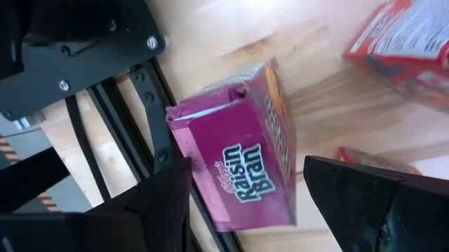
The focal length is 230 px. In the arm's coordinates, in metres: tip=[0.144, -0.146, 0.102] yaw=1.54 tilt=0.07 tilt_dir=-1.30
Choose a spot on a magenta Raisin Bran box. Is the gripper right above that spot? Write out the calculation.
Magenta Raisin Bran box: pixel (243, 151)
Where the gripper would land: (247, 167)
Offset right in the image: about -0.002 m
Offset up in the image: about 0.014 m
Image right, in the arm's axes = (cos(yaw), sin(yaw)) = (cos(1.54), sin(1.54)) = (0.031, 1.000)
Image up, in the arm's axes = (-sin(yaw), cos(yaw)) = (-1.000, 0.031)
Move = offset right * image right + offset up * image up = -0.002 * (0.031, 1.000) + 0.014 * (-1.000, 0.031) = (-0.014, -0.002) m
New position = tip + move = (0.144, -0.146) + (-0.014, -0.002) = (0.130, -0.148) m
Distance to move = sqrt((-0.014)^2 + (-0.002)^2) = 0.014 m
Lined up (within 0.02 m)? 0.014 < 0.02, so yes
